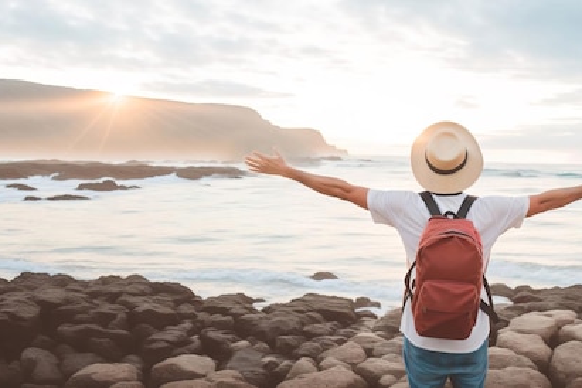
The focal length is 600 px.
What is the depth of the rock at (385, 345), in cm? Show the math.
Edges: (372, 349), (402, 346)
Physical size ≈ 27.5 cm
Size in the image = √((402 − 372)² + (349 − 346)²) = 30 px
Distance = focal length × physical size ÷ size in the image = 600 × 27.5 ÷ 30 = 550.0 cm
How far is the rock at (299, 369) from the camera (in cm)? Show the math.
Edges: (285, 378), (318, 369)
Physical size ≈ 28.8 cm
Size in the image = √((318 − 285)² + (378 − 369)²) = 34 px
Distance = focal length × physical size ÷ size in the image = 600 × 28.8 ÷ 34 = 508.2 cm
